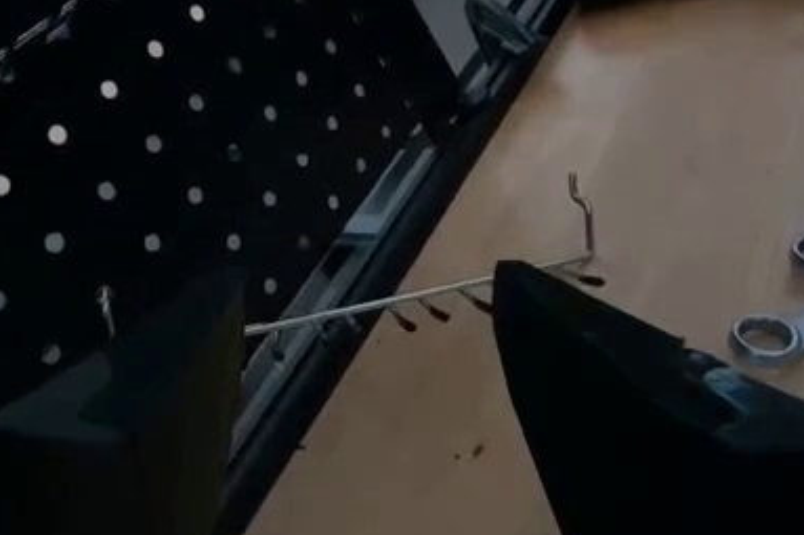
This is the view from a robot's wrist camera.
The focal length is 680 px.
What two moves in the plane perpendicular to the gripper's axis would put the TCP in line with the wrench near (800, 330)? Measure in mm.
The in-plane displacement from the gripper axis to the wrench near (800, 330) amounts to 172 millimetres right and 85 millimetres down.
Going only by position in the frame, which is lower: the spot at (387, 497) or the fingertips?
The spot at (387, 497) is lower in the frame.
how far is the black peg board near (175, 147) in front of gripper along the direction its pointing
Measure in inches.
About 8.4 inches, forward only.
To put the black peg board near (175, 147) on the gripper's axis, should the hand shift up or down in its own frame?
To aim directly at the black peg board near (175, 147), the end effector must shift, in its own frame, down.
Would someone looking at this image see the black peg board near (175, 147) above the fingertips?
Yes.
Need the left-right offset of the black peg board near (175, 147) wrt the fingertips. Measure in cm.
Approximately 7.9 centimetres left.
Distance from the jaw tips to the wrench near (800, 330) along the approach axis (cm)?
12.3 centimetres or so.
